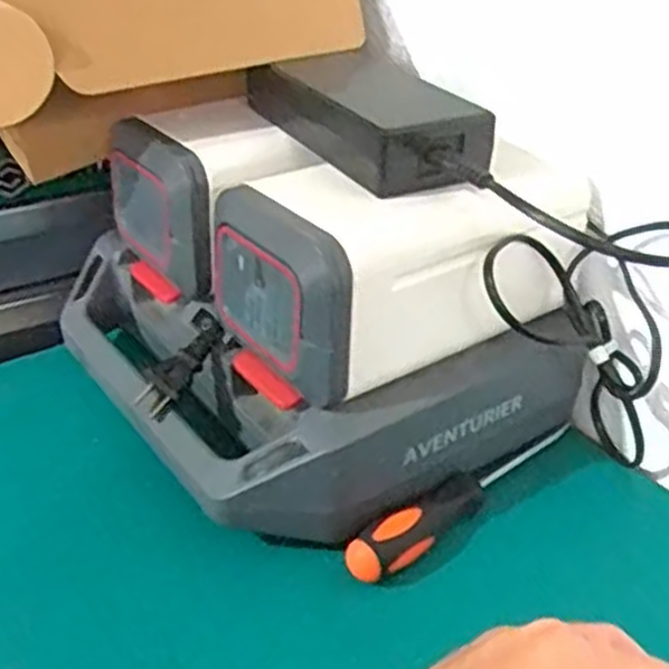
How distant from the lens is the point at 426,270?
42.9cm

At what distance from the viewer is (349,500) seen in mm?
435

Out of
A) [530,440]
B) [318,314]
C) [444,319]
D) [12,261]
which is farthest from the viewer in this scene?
[12,261]

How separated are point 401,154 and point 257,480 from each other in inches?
7.03

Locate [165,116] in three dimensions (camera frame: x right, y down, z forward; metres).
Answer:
(-0.107, -0.138, 0.534)

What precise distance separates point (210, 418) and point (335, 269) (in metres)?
0.16

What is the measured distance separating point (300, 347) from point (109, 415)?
0.20 m

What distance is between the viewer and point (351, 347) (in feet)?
1.36

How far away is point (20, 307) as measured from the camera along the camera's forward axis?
0.68 meters

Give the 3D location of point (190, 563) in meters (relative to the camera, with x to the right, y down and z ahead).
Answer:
(-0.101, 0.161, 0.603)

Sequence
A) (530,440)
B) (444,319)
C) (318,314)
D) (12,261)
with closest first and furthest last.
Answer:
(318,314) → (444,319) → (530,440) → (12,261)

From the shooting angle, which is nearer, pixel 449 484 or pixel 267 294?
pixel 267 294

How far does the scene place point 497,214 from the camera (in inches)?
17.96

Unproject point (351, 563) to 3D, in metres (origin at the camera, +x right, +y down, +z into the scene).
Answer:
(0.009, 0.117, 0.439)

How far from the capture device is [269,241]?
0.42m

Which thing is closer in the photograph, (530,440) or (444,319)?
(444,319)

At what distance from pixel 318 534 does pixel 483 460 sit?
0.12 meters

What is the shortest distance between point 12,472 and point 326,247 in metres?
0.29

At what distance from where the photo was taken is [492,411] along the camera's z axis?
0.48 m

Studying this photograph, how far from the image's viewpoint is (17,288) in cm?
67.3

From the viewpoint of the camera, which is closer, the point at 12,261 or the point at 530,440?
the point at 530,440

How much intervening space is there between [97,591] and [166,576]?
0.05 m

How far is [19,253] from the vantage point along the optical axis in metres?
0.66
